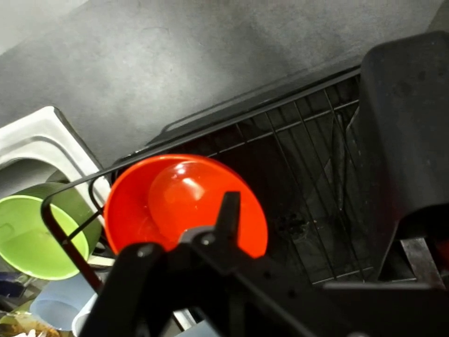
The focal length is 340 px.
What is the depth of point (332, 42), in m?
0.32
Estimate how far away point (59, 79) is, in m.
0.35
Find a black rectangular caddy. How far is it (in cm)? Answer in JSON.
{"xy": [441, 131], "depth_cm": 14.5}
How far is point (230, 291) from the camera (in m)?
0.09
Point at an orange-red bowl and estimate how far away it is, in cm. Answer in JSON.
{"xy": [173, 201], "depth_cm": 33.4}
